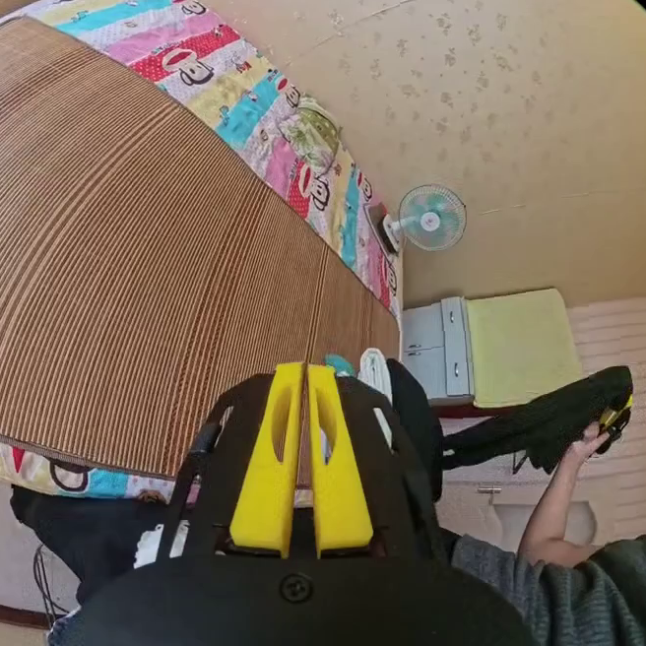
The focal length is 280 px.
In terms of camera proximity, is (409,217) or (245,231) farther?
(409,217)

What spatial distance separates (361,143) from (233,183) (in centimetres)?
103.1

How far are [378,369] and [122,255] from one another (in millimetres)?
625

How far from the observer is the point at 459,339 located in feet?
7.088

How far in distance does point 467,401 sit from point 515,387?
41.5 centimetres

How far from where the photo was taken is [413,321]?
8.034 feet

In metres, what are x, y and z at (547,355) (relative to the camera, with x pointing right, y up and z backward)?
(1.789, -0.174, -1.789)

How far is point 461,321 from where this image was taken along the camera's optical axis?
2.226 m

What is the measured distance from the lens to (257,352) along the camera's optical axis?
617mm

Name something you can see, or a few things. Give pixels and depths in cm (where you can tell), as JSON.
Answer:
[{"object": "brown woven mat", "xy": [79, 284], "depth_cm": 33.8}, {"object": "colourful striped cartoon sheet", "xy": [246, 87]}]

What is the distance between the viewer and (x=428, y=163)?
1416 millimetres

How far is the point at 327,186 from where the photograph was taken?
113.4 cm

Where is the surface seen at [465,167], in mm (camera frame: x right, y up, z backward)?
(812, 922, -1377)

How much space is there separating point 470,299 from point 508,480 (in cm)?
162.9

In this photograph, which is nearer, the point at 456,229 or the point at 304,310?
the point at 304,310

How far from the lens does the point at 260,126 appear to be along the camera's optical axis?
832mm

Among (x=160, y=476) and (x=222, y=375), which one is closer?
(x=160, y=476)

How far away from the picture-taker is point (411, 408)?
2.234ft
